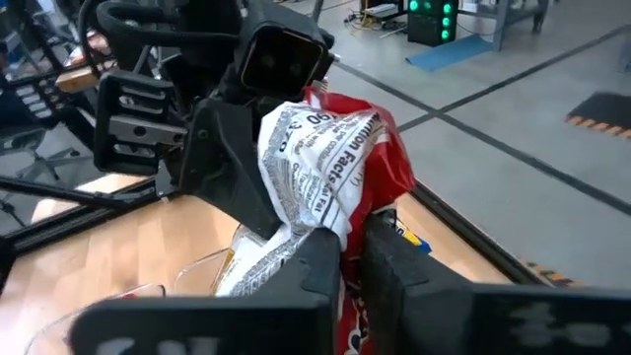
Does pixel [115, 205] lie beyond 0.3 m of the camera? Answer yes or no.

Yes

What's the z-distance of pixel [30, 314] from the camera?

About 52.0 cm

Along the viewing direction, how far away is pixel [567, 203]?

About 151.5 cm

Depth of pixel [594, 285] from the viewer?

About 120.6 cm

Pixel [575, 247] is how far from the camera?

About 134.0 cm

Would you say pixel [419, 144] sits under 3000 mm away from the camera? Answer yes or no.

Yes

